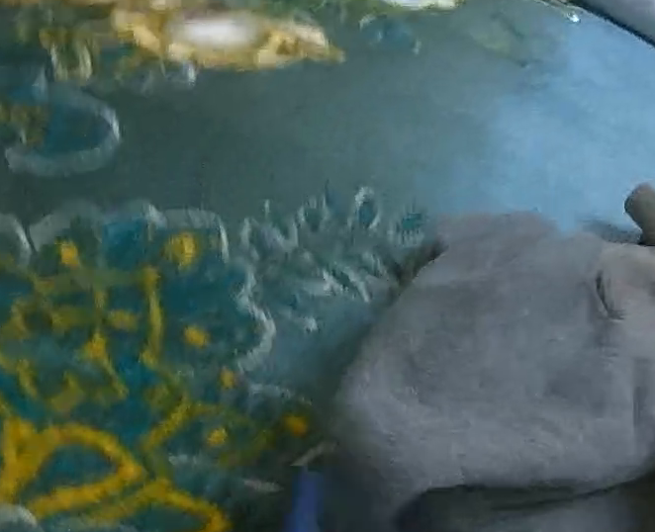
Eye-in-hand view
[request] Give me the range from the camera to the surface at (x=72, y=57). Report lengths in cm. Number only.
[reply] 28.4
[request] Give me the range from the camera to the surface at (x=526, y=466). Report lengths in cm. Number only.
[reply] 13.6
[request] Give me the range from the camera to the surface at (x=488, y=180). Report lengths in cm. Number only.
[reply] 28.3
[request] Give me the range from the camera to the surface at (x=288, y=217). Report lengths in cm. Number only.
[reply] 23.6
[request] Give me the range from the camera to the surface at (x=436, y=477). Report lengths in cm. Number only.
[reply] 12.9
[request] Give me the range from the camera to the surface at (x=490, y=341). Report lengths in cm. Number only.
[reply] 16.5
[request] Tell me how far into the scene the surface at (x=347, y=151) sits, measured from the camera. Report lengths in cm. Number only.
[reply] 27.4
[request] Distance, the surface at (x=288, y=217) to the surface at (x=72, y=57)? Report lengths in cm. Number only.
[reply] 15.4
